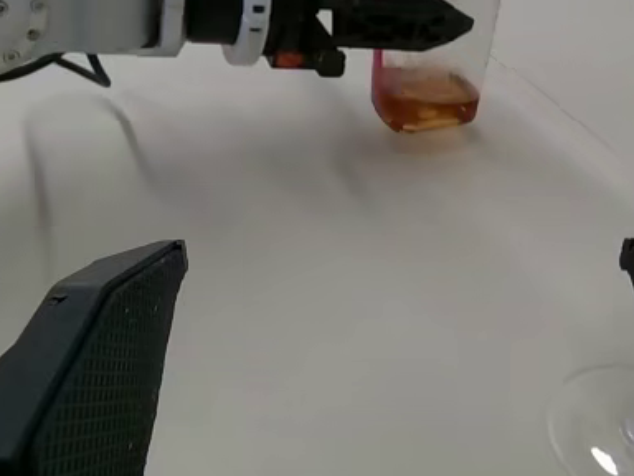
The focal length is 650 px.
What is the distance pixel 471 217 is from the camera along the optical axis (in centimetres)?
32.3

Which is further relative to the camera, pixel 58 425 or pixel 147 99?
pixel 147 99

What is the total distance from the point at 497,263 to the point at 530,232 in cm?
3.1

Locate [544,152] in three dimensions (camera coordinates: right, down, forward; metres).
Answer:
(0.130, -0.049, 0.367)

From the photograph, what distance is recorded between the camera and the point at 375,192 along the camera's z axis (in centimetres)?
33.3

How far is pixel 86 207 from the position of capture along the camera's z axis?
1.038 feet

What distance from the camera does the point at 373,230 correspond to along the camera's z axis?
31.2cm

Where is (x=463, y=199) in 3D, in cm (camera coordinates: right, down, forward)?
(7.5, -2.0, 33.3)

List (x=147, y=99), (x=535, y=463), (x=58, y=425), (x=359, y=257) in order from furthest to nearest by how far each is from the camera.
1. (x=147, y=99)
2. (x=359, y=257)
3. (x=535, y=463)
4. (x=58, y=425)

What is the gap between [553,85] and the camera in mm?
424

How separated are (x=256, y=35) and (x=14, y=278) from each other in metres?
0.149

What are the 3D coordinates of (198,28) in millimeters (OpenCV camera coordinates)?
(-53, -94, 289)

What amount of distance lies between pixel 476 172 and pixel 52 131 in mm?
234

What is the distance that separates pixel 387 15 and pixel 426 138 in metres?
0.090

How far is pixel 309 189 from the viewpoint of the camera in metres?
0.332

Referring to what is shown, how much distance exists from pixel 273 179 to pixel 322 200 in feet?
0.098

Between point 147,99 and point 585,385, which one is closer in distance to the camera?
point 585,385

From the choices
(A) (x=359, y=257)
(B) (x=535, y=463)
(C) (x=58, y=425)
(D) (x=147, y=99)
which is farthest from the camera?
(D) (x=147, y=99)

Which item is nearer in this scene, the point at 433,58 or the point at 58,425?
the point at 58,425

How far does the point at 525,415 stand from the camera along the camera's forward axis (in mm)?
242

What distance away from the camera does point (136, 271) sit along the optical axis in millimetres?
87

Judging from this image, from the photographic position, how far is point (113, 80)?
0.399 meters

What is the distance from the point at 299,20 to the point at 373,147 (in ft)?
0.299
